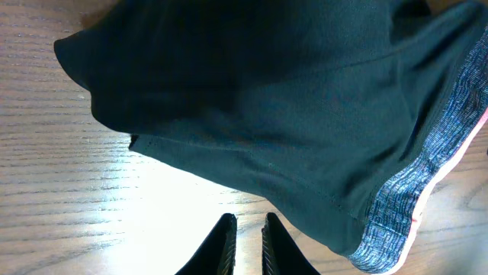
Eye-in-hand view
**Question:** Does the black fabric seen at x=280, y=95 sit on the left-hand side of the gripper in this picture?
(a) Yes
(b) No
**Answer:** b

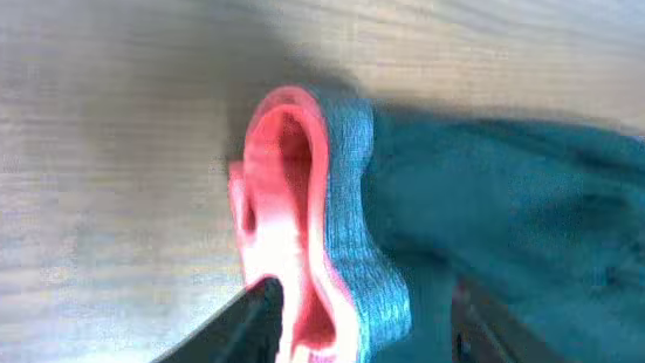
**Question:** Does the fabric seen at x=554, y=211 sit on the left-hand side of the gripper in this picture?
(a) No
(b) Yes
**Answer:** a

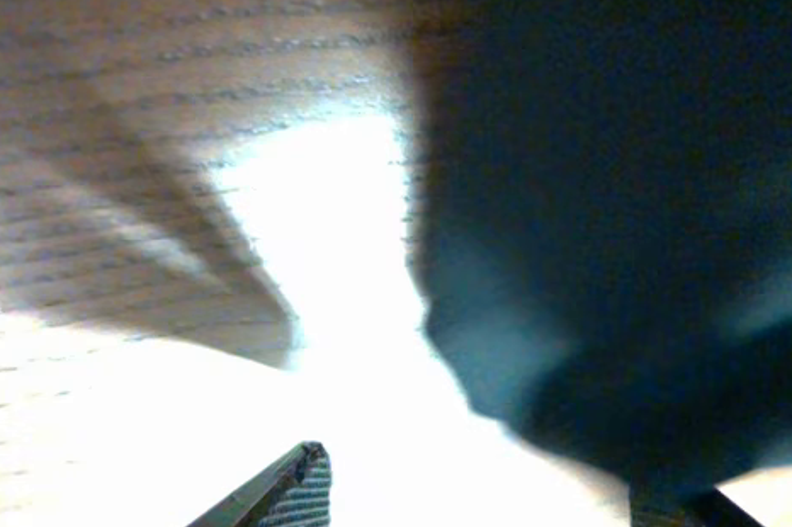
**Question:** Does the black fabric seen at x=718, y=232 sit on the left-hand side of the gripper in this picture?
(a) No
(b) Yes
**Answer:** a

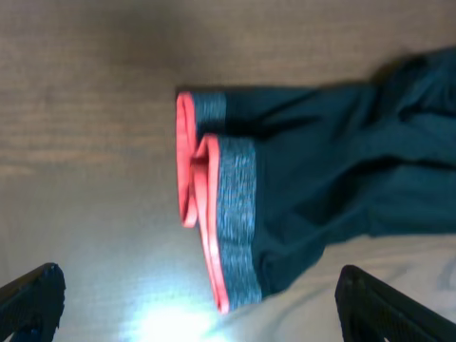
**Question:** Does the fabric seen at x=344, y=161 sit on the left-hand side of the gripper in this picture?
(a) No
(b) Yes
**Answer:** a

